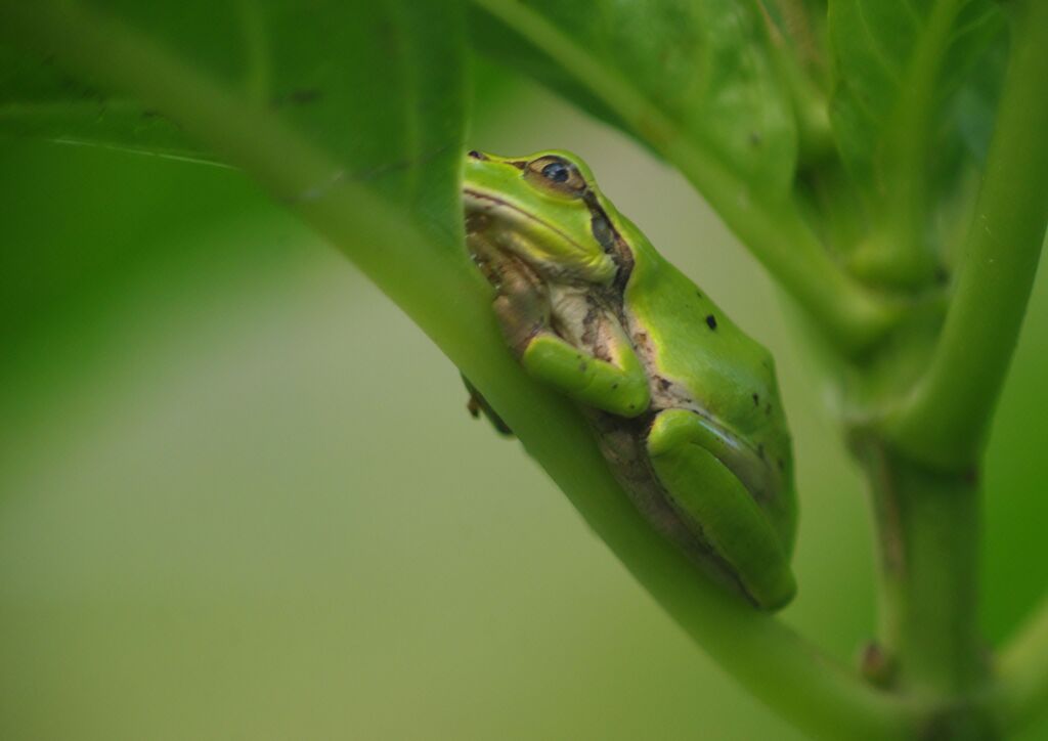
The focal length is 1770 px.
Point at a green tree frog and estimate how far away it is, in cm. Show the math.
Position in the image: (640, 364)
Edge pixels: (488, 155), (793, 592)
Span in the image = √((793 − 488)² + (592 − 155)²) = 533 px
Real span ≈ 3.3 cm
Depth = focal length × real span / span in the image = 1770 × 3.3 / 533 = 11.0 cm
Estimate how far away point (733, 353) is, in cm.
11.5
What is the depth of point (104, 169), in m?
0.109
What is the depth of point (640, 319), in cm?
11.4
